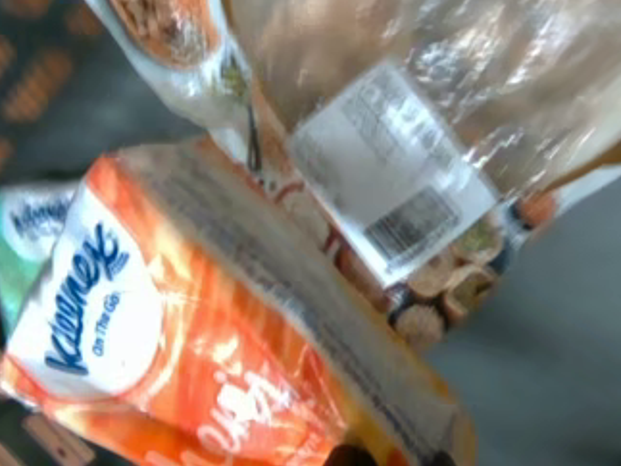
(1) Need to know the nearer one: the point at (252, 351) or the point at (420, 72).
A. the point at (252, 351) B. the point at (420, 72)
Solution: A. the point at (252, 351)
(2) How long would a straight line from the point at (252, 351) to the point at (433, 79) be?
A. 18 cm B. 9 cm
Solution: B. 9 cm
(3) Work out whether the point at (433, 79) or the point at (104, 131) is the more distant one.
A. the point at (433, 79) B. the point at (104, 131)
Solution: B. the point at (104, 131)
